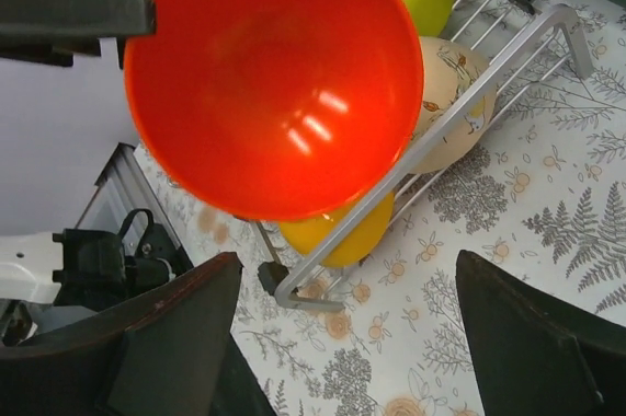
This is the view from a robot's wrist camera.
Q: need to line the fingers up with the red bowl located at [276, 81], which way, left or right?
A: left
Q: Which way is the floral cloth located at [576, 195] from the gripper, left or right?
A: right
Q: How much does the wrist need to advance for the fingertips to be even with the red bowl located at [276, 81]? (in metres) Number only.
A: 0.088
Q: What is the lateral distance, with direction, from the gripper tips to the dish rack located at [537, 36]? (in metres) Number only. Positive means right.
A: +0.119
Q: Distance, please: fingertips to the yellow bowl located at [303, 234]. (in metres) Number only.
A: 0.196
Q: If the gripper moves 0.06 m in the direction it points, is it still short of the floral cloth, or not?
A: Yep.
